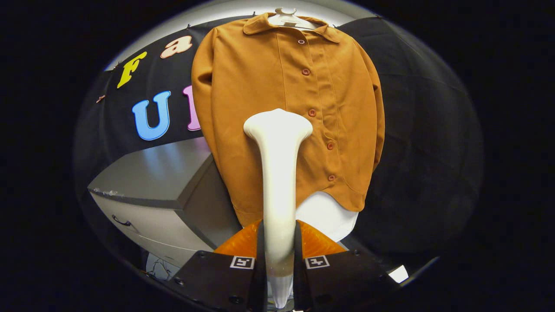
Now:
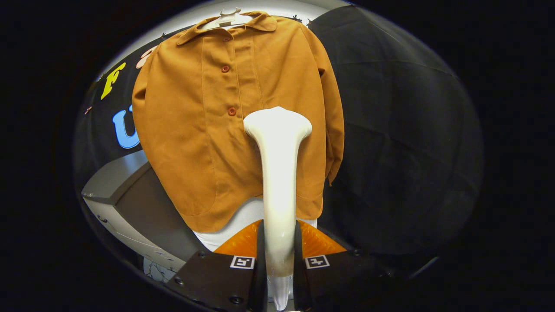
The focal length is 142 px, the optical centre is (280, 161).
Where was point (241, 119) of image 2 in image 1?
[321, 121]
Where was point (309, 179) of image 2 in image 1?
[362, 176]
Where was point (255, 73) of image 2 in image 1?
[330, 81]
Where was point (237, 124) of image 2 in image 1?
[317, 125]
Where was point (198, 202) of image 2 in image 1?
hidden
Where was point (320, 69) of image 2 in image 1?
[374, 85]
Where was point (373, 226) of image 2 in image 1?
[390, 224]
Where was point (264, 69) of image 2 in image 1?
[338, 79]
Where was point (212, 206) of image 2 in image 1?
hidden
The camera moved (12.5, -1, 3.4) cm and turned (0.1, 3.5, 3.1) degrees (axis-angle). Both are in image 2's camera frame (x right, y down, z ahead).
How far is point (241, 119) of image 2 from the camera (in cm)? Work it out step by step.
Same point in image 1: (321, 121)
Lens distortion: too large to triangulate
Depth ≈ 23.2 cm
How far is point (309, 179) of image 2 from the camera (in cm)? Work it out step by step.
Same point in image 1: (362, 176)
Lens distortion: too large to triangulate
Depth ≈ 28.2 cm
